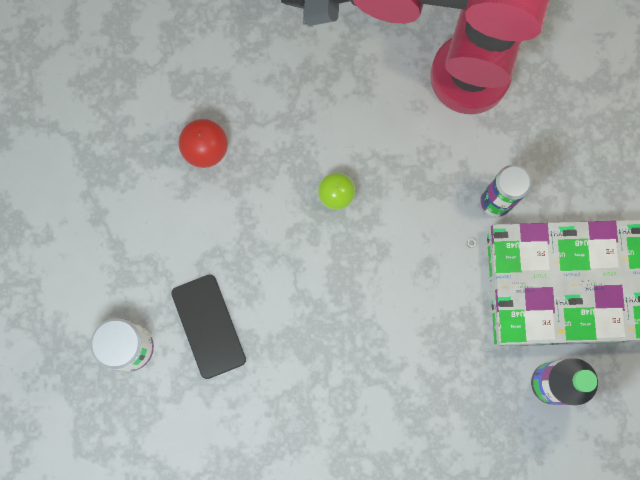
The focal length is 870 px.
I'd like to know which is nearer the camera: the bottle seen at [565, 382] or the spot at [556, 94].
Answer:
The bottle seen at [565, 382]
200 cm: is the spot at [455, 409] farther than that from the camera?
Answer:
No
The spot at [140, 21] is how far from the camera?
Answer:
About 148 cm
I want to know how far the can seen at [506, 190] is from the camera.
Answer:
About 129 cm
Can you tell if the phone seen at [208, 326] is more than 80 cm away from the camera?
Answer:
Yes
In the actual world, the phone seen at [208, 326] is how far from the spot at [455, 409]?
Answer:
About 41 cm
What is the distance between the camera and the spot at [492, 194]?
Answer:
About 133 cm
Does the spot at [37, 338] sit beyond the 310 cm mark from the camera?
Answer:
No
